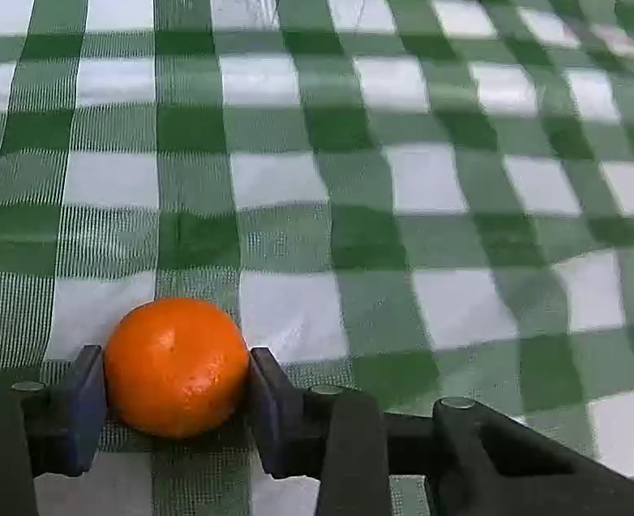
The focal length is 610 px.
As for the green-and-white checked bench cloth at 278,129 and the round orange tangerine at 177,378, the farther away is the green-and-white checked bench cloth.
Of the point at 286,314 and the point at 430,38, nearest the camera position is the point at 286,314.
The camera is separated from the point at 26,510 by 6.2 centimetres.
The distance from the camera to the point at 587,436 minus the distance to the point at 85,489 comes out to 4.7 centimetres.
The depth of the point at 390,174 is 24.0 centimetres.
In this image, the depth of the point at 57,480 is roughly 14.8 centimetres.
Measured point to point, the round orange tangerine at 177,378 and the green-and-white checked bench cloth at 278,129 are 13.4 centimetres apart.
